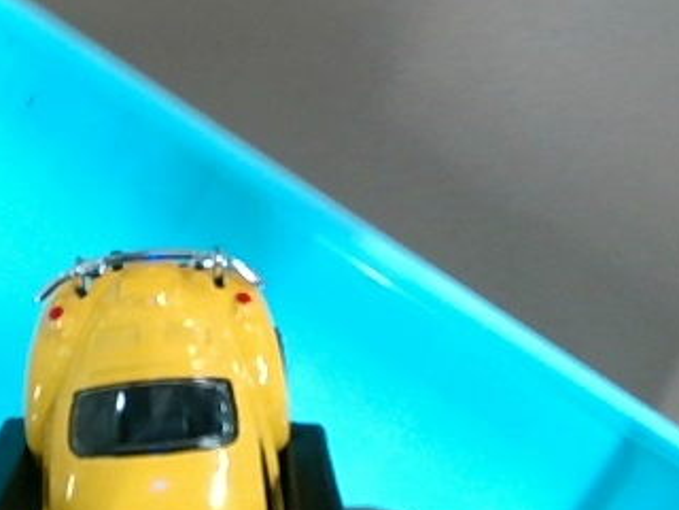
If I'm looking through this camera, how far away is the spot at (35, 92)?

It's 0.284 m away.

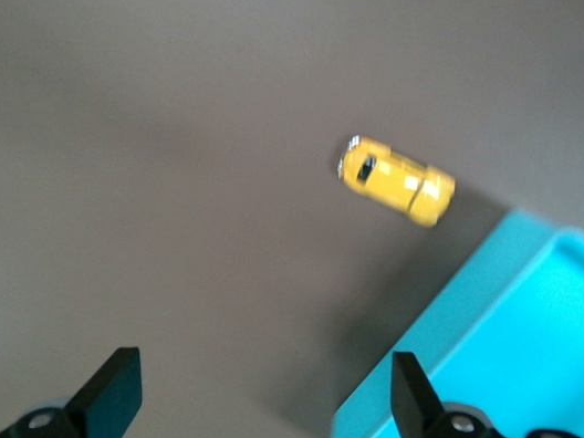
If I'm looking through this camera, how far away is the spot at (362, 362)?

It's 0.464 m away.

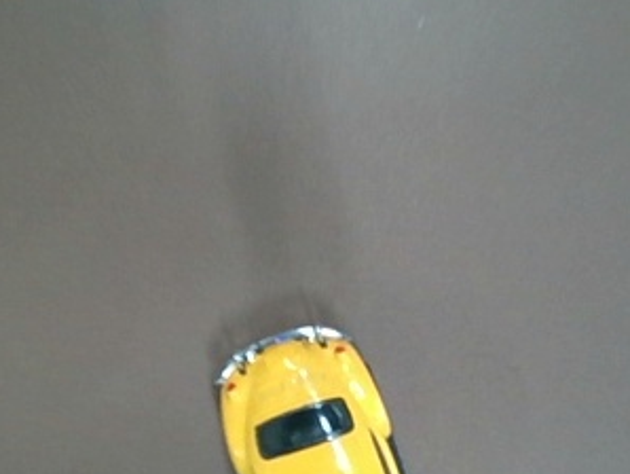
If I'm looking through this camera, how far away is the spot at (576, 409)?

It's 0.244 m away.

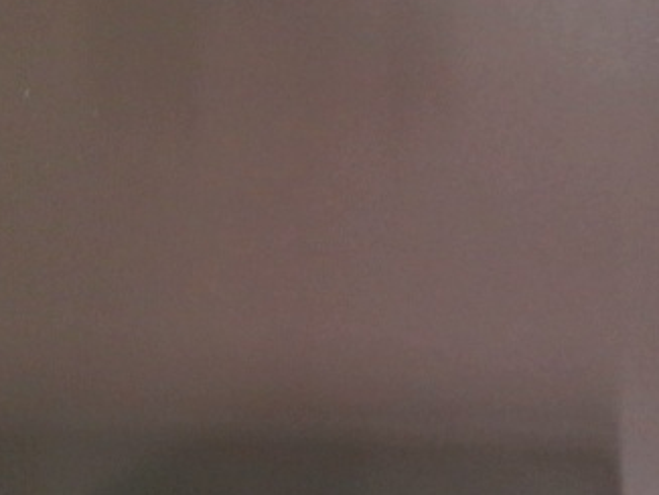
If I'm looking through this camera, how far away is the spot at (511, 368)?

It's 0.374 m away.

